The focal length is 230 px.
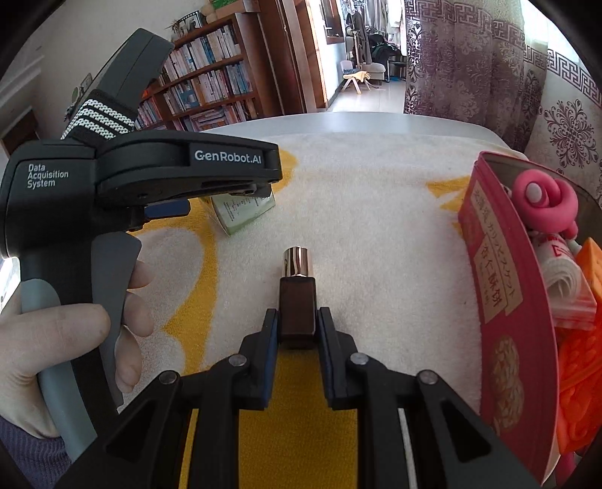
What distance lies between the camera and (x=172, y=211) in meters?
0.185

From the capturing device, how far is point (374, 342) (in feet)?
0.371

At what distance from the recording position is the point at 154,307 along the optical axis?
154 millimetres

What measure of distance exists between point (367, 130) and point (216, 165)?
0.929 feet

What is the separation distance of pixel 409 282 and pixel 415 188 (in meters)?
0.101

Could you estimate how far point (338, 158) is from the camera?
0.235m

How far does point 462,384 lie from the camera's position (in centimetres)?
8.5

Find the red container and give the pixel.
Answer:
(500, 286)

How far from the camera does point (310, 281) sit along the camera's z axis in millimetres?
125

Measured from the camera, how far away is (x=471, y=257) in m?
0.126

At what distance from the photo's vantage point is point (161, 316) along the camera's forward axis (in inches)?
5.82

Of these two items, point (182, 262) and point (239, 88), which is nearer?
point (182, 262)

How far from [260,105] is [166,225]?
119.1 cm

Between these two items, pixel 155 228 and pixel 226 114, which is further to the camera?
pixel 226 114

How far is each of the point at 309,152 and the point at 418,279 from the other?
0.198 meters

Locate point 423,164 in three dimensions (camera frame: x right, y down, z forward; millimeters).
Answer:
(135, -98, 204)

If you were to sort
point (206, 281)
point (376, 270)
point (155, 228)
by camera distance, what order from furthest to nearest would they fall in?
1. point (155, 228)
2. point (206, 281)
3. point (376, 270)

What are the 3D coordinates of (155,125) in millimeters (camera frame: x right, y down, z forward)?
(-1098, -1020, 1336)
